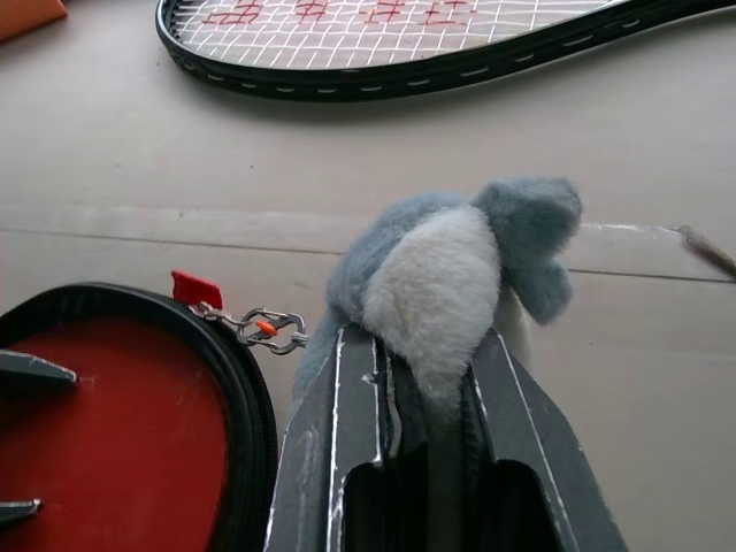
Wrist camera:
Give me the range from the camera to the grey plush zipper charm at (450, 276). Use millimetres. around 73 mm
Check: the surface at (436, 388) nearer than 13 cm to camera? yep
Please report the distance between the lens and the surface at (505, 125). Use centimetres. around 21.4 cm
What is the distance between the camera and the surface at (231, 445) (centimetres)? around 14.6 cm
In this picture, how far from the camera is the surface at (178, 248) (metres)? around 0.202 m
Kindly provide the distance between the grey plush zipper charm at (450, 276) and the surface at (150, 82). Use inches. around 11.7 in
